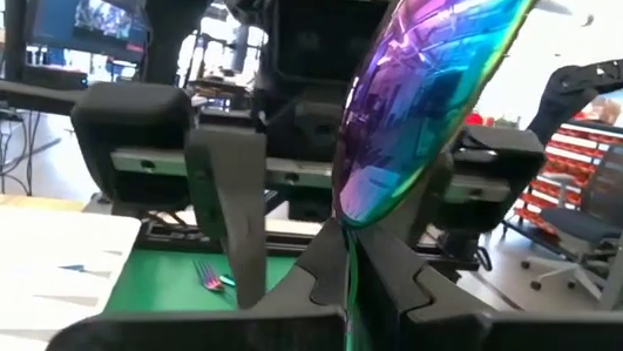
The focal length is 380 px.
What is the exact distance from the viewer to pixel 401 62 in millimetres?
71

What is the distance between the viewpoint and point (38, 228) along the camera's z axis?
1.654 feet

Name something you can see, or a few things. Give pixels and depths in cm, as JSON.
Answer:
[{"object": "spoon", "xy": [431, 74], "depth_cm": 6.7}]

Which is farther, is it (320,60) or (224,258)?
(224,258)

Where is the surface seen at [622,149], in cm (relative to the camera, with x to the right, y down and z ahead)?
(230.0, -19.1, 275.2)

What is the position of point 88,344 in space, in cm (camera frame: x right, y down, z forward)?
(-2.1, 1.6, 3.5)

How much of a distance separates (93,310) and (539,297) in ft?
9.463

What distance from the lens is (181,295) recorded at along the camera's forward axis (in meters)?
0.490

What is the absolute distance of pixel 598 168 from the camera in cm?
286.6

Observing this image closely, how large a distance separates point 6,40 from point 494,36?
1.284 m

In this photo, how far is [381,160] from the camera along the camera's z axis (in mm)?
77

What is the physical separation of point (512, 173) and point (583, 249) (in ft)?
11.032

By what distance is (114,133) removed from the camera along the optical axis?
0.151 m

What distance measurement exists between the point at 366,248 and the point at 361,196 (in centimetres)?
1.2

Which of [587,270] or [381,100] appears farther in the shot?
[587,270]

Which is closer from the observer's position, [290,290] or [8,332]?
[290,290]

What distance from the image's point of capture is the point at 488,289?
2.561 metres

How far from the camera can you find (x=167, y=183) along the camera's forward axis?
176mm
